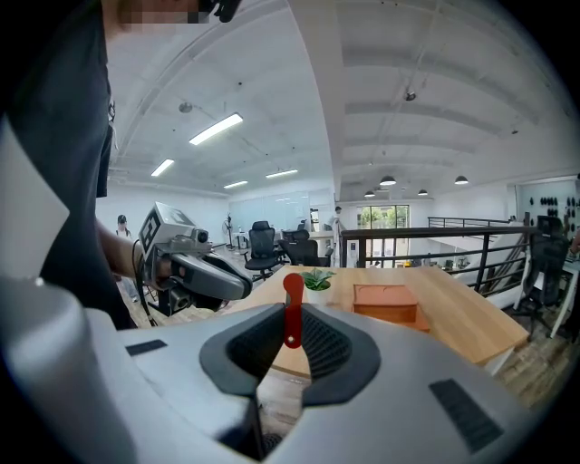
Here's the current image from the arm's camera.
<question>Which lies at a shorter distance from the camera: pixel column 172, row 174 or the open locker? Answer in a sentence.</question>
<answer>No open locker in view, so I can't say.</answer>
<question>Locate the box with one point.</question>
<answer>column 390, row 304</answer>
